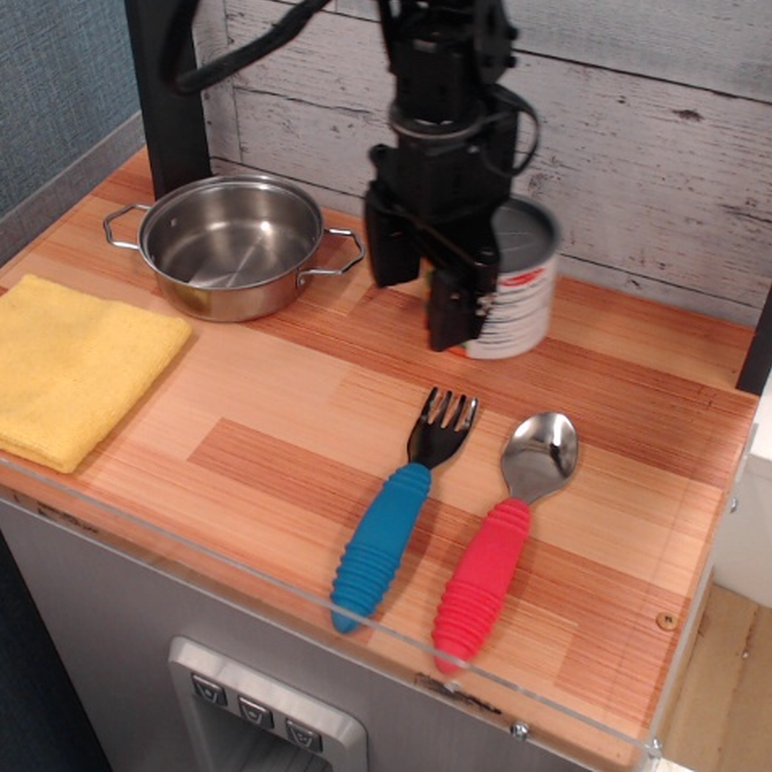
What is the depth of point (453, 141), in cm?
39.9
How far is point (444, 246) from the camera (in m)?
0.446
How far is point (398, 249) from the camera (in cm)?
49.0
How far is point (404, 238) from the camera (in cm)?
48.7
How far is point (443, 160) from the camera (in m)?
0.411
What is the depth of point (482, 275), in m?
0.417
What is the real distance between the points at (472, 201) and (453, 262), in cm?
2.8
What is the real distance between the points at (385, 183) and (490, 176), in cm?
6.1
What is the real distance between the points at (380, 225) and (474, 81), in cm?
9.8
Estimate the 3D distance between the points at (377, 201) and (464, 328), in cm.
7.4
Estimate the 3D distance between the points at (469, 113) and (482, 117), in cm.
0.6
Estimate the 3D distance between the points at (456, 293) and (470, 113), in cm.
7.5
